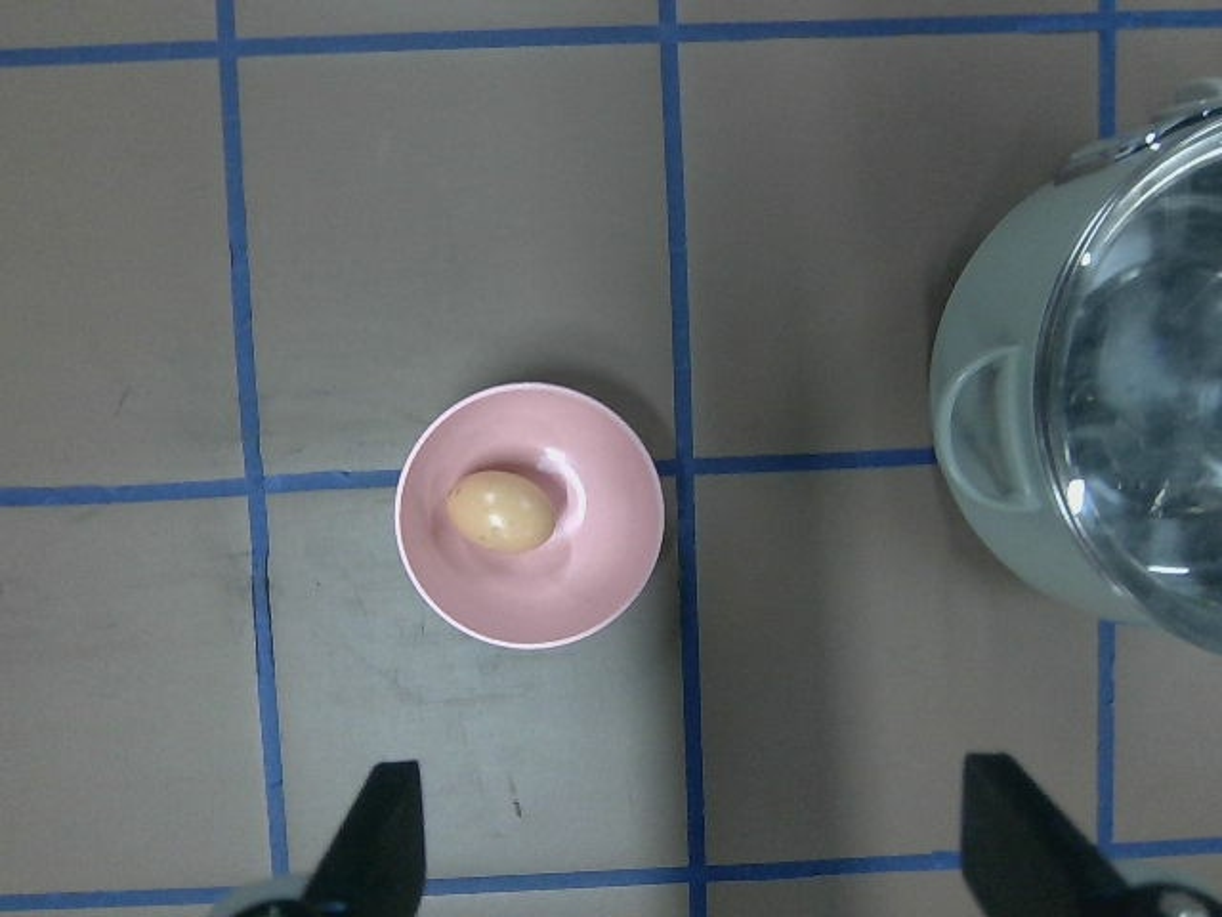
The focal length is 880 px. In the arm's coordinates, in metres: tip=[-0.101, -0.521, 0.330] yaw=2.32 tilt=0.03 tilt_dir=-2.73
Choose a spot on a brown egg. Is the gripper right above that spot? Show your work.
Brown egg: at (499, 511)
Going straight down, the gripper lands at: (633, 528)
Offset right in the image: about -0.070 m
Offset up in the image: about 0.009 m
Image right, in the arm's axes = (cos(yaw), sin(yaw)) = (cos(2.32), sin(2.32)) = (-0.681, 0.732)
Image up, in the arm's axes = (-sin(yaw), cos(yaw)) = (-0.732, -0.681)
Move = offset right * image right + offset up * image up = -0.070 * (-0.681, 0.732) + 0.009 * (-0.732, -0.681) = (0.041, -0.057) m
Goal = tip + move = (-0.101, -0.521) + (0.041, -0.057) = (-0.060, -0.578) m
Length of the move = sqrt(0.041^2 + (-0.057)^2) = 0.070 m
Lined up (within 0.02 m)? 0.070 >= 0.02, so no
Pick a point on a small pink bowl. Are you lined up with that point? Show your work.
Small pink bowl: at (545, 597)
Going straight down, the gripper lands at: (633, 528)
Offset right in the image: about -0.048 m
Offset up in the image: about -0.040 m
Image right, in the arm's axes = (cos(yaw), sin(yaw)) = (cos(2.32), sin(2.32)) = (-0.681, 0.732)
Image up, in the arm's axes = (-sin(yaw), cos(yaw)) = (-0.732, -0.681)
Move = offset right * image right + offset up * image up = -0.048 * (-0.681, 0.732) + (-0.040) * (-0.732, -0.681) = (0.062, -0.008) m
Goal = tip + move = (-0.101, -0.521) + (0.062, -0.008) = (-0.039, -0.529) m
Length of the move = sqrt(0.062^2 + (-0.008)^2) = 0.063 m
Lined up (within 0.02 m)? 0.063 >= 0.02, so no
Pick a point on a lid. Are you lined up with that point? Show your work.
Lid: at (1131, 339)
Going straight down, the gripper lands at: (633, 528)
Offset right in the image: about 0.252 m
Offset up in the image: about 0.096 m
Image right, in the arm's axes = (cos(yaw), sin(yaw)) = (cos(2.32), sin(2.32)) = (-0.681, 0.732)
Image up, in the arm's axes = (-sin(yaw), cos(yaw)) = (-0.732, -0.681)
Move = offset right * image right + offset up * image up = 0.252 * (-0.681, 0.732) + 0.096 * (-0.732, -0.681) = (-0.242, 0.119) m
Goal = tip + move = (-0.101, -0.521) + (-0.242, 0.119) = (-0.343, -0.402) m
Length of the move = sqrt((-0.242)^2 + 0.119^2) = 0.270 m
Lined up (within 0.02 m)? 0.270 >= 0.02, so no
